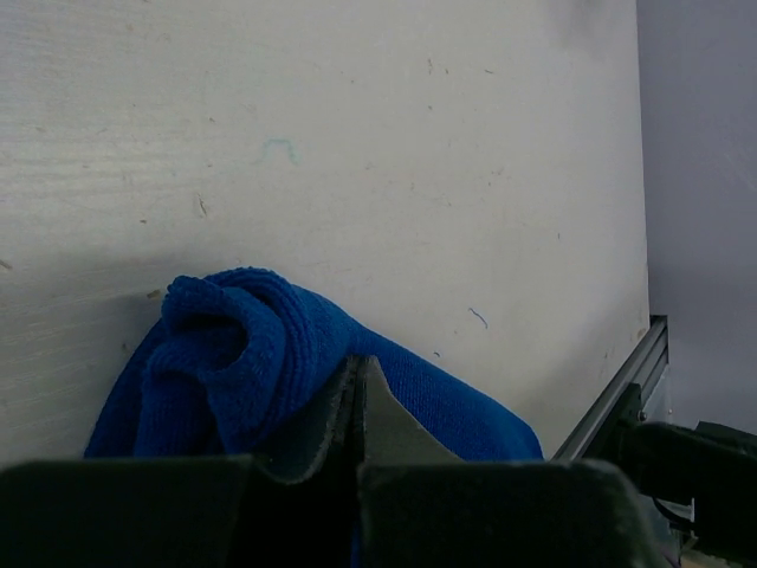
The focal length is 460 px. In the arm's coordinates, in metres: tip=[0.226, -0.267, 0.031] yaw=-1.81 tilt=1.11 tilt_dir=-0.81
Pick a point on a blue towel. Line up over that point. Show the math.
Blue towel: pixel (245, 343)
Where the gripper would land: (305, 355)
Offset right in the image ≈ -0.045 m
Offset up in the image ≈ 0.011 m
Image right, in the arm's axes = (cos(yaw), sin(yaw)) = (cos(-1.81), sin(-1.81)) = (-0.237, -0.972)
Image up, in the arm's axes = (-sin(yaw), cos(yaw)) = (0.972, -0.237)
Move = offset right * image right + offset up * image up = -0.045 * (-0.237, -0.972) + 0.011 * (0.972, -0.237) = (0.021, 0.041) m
Target = tip + move = (0.226, -0.267) + (0.021, 0.041) = (0.247, -0.226) m
Length of the move = sqrt(0.021^2 + 0.041^2) = 0.046 m
Lined up before the move (within 0.02 m)? 0.046 >= 0.02, so no
